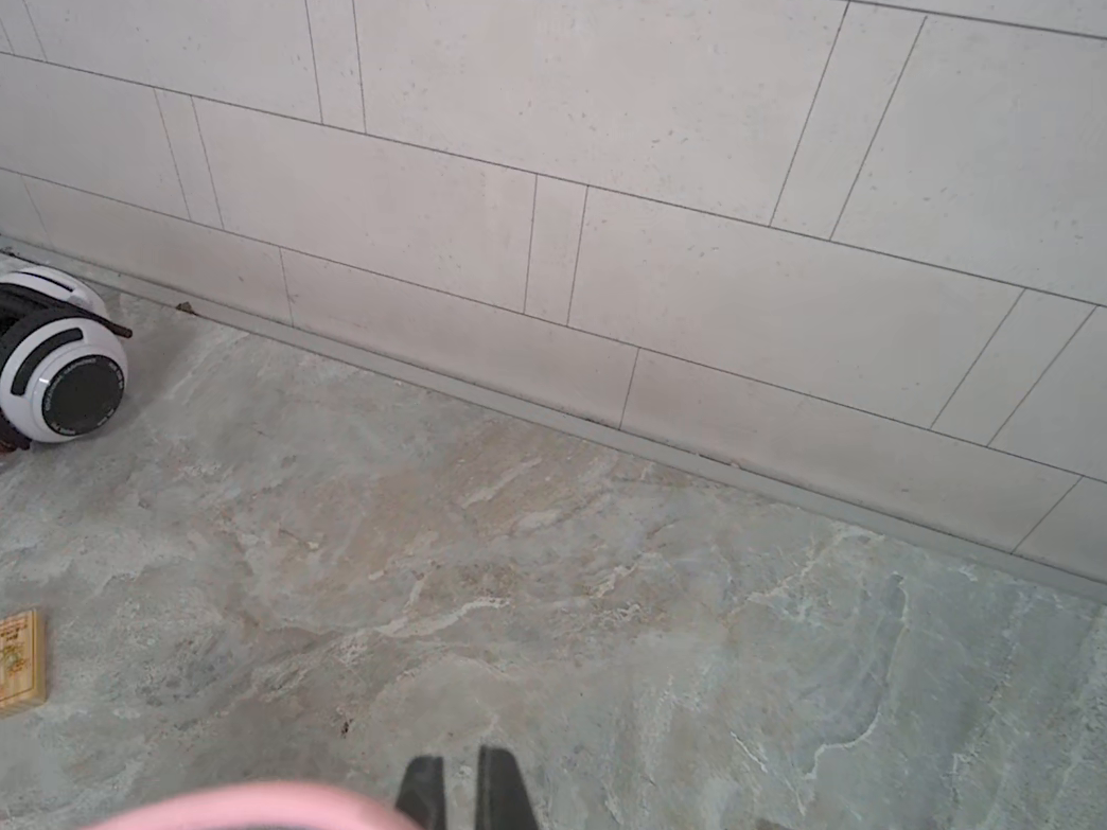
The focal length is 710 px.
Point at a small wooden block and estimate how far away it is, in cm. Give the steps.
Position in the image: (14, 634)
Opposite edges: (13, 615), (17, 710)
Size in pixels = sqrt((17 - 13)^2 + (710 - 615)^2) = 95 px
True size: about 5.9 cm
Distance = focal length * true size / size in pixels = 710 * 5.9 / 95 = 44.1 cm
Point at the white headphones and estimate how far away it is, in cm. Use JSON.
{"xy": [42, 386], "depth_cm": 53.1}
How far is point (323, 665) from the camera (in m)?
0.476
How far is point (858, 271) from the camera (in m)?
0.466
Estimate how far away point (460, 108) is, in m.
0.503
